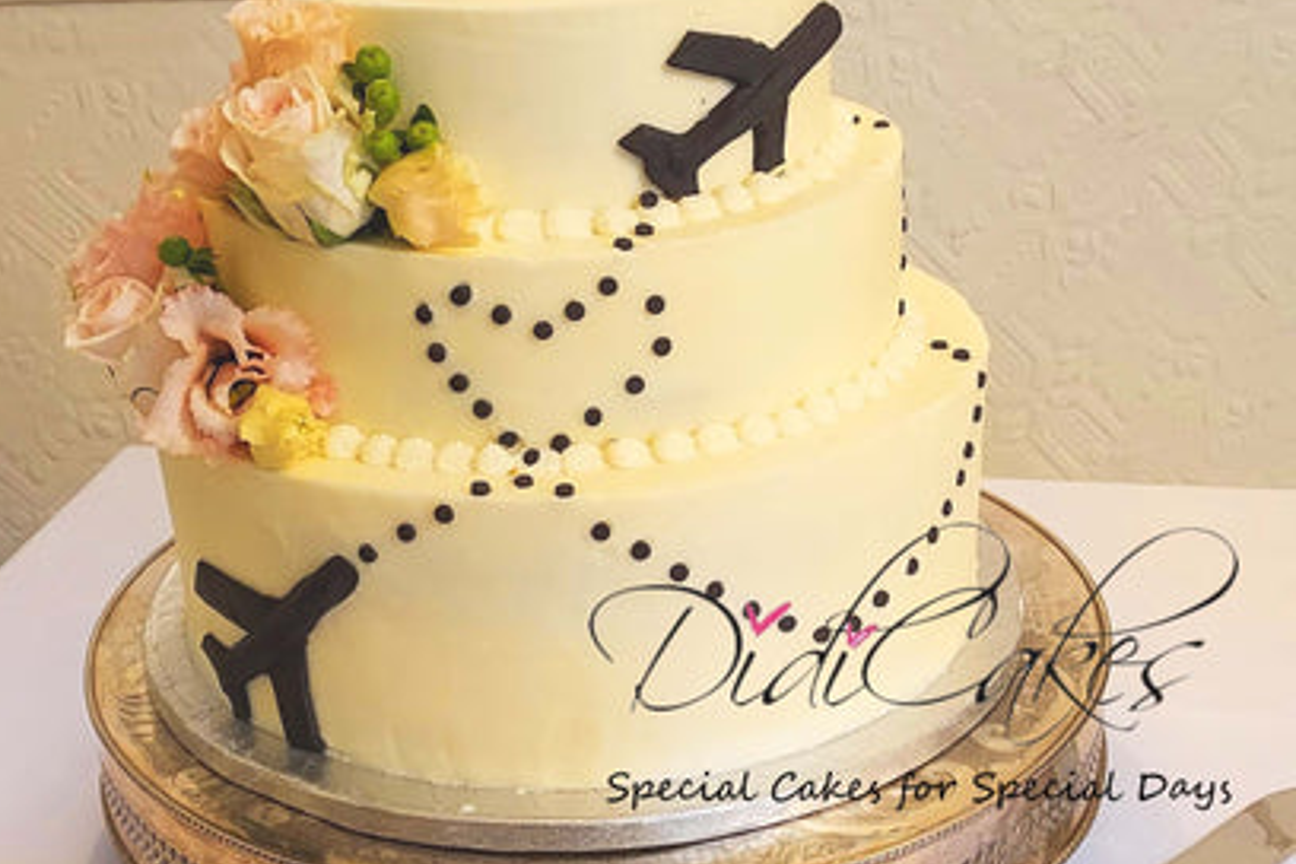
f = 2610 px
In real life, the middle cake tier at (608, 306) is about 23.9 cm long.
The estimated depth of the bottom cake tier at (617, 586) from the camera is 93.4 cm.
The flower arrangement on cake at (322, 90) sits 90.6 cm from the camera.
The estimate for the length of the bottom cake tier at (617, 586) is 29.4 cm.
